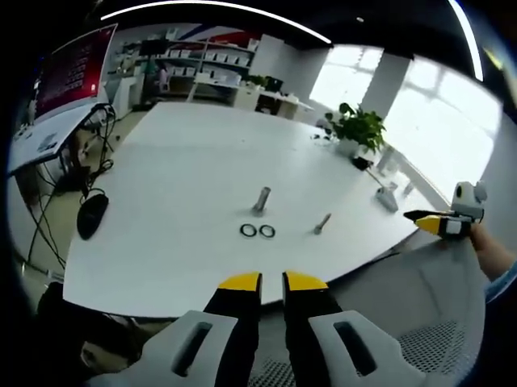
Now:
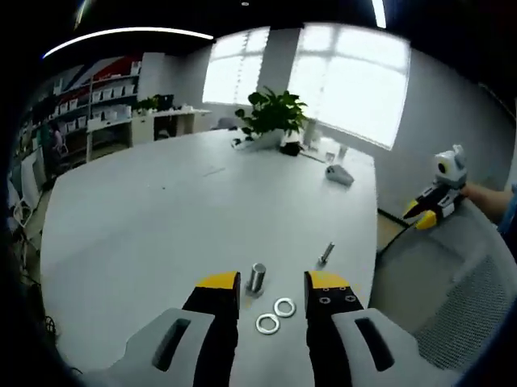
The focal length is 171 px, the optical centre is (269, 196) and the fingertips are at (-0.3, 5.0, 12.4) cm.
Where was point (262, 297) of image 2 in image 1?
[258, 219]
